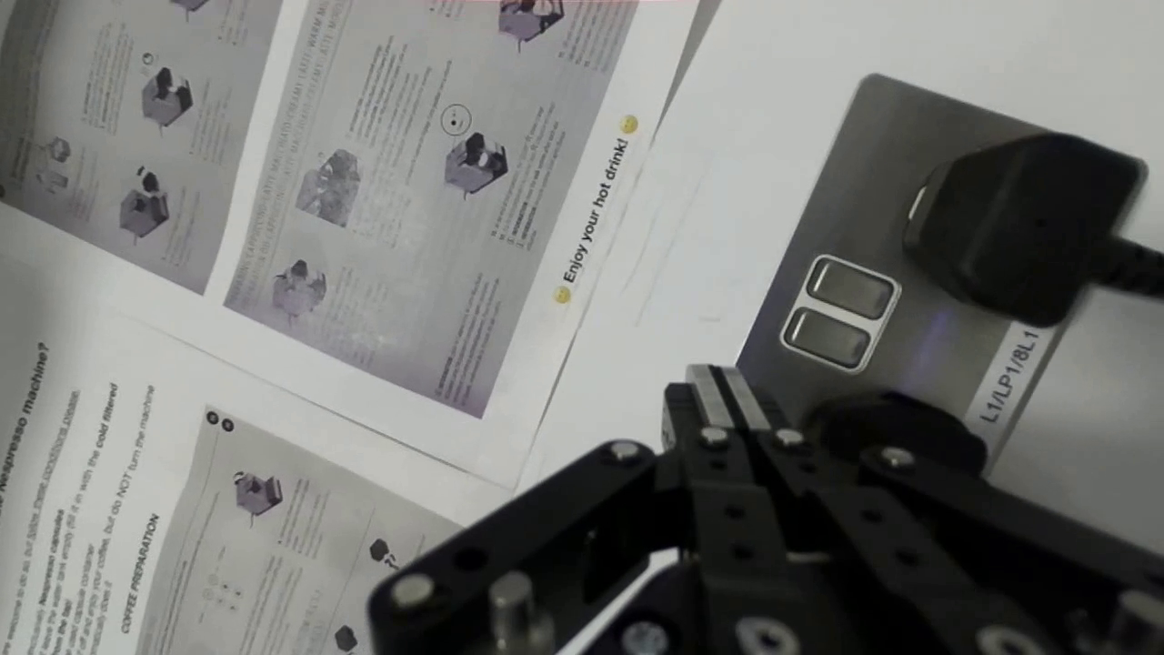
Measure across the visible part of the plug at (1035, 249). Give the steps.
Actual span ≈ 5.3 cm
Endpoints: (1007, 142), (1055, 324)
Apparent span = √((1055 - 1007)² + (324 - 142)²) = 188 px
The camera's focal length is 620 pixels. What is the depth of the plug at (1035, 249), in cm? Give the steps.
Distance = focal length × actual span / apparent span = 620 × 5.3 / 188 = 17.5 cm
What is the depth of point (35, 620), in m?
0.285
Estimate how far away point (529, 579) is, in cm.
9.1
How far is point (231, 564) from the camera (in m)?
0.261
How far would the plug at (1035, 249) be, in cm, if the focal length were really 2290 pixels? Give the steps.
Distance = focal length × actual span / apparent span = 2290 × 5.3 / 188 = 64.6 cm
